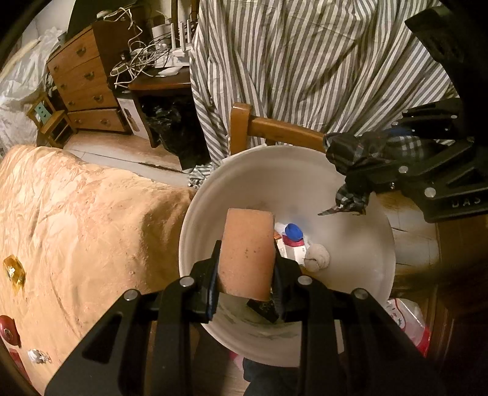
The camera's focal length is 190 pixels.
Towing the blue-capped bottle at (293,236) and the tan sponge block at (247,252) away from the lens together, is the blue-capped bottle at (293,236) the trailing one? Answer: no
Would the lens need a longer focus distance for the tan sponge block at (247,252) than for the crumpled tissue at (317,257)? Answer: no
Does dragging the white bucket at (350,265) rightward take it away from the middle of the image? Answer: yes
